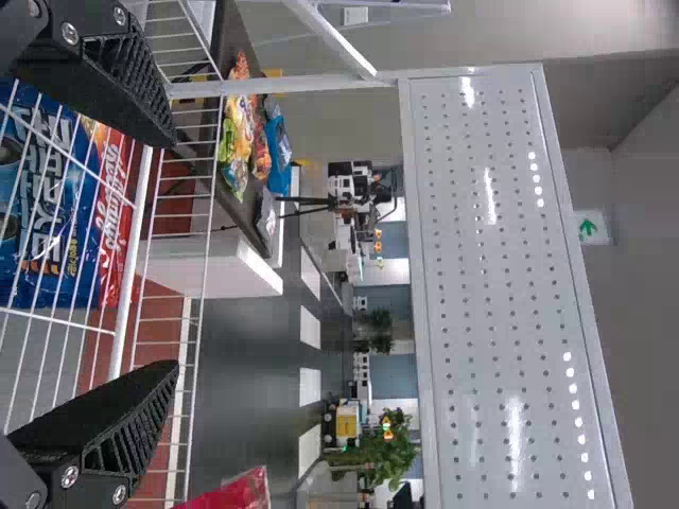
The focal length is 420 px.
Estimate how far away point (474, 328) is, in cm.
44.7
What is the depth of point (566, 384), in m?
0.418
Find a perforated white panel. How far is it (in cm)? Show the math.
Position in the image: (498, 276)
Opposite edges: (411, 296), (588, 284)
Size in pixels = √((588 - 411)² + (296 - 284)²) = 177 px
Physical size ≈ 19.0 cm
Distance = focal length · physical size / size in pixels = 420 · 19.0 / 177 = 45.1 cm
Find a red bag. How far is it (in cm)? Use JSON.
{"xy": [236, 492], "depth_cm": 40.0}
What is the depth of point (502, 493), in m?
0.393
